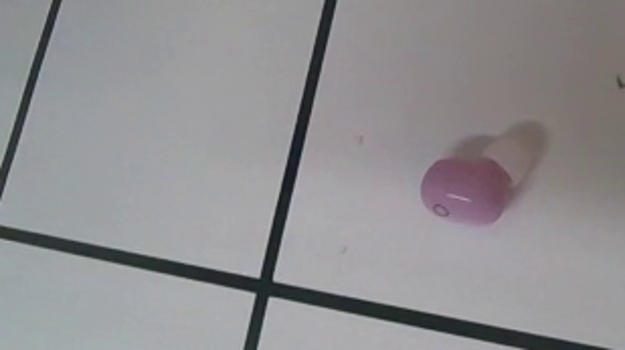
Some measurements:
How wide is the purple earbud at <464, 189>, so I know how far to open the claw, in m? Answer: About 0.017 m across.
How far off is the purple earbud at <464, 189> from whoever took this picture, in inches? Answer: Somewhere near 7.6 in.
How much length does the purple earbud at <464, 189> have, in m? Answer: Best guess, 0.029 m.
